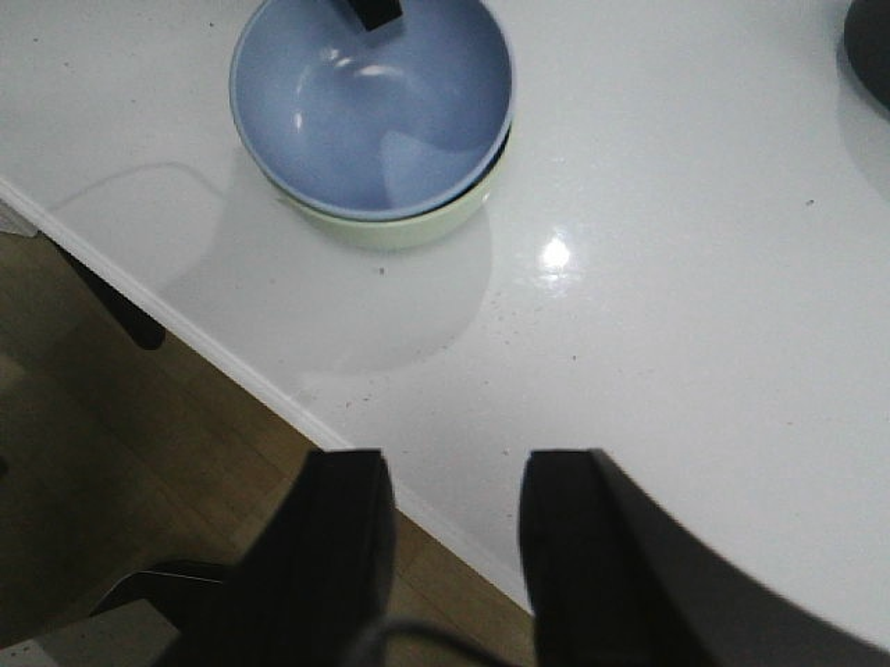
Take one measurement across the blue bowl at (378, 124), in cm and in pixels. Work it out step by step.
Actual size: about 13.4 cm
Edges: (232, 110), (511, 110)
Size in pixels = 511 - 232 = 279 px
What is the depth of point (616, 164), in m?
0.408
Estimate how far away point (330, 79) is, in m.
0.379
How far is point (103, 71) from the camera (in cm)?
45.3
